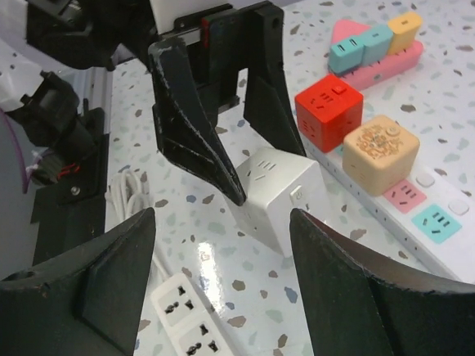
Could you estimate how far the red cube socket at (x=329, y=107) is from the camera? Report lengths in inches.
14.4 inches.
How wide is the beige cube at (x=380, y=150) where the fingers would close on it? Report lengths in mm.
78 millimetres.
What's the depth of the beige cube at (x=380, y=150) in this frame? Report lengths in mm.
321 millimetres.
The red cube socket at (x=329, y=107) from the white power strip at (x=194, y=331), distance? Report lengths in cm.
28.6 centimetres.
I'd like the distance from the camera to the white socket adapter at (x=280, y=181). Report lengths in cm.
23.5 centimetres.
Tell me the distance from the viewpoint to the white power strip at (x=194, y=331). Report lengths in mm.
331 millimetres.
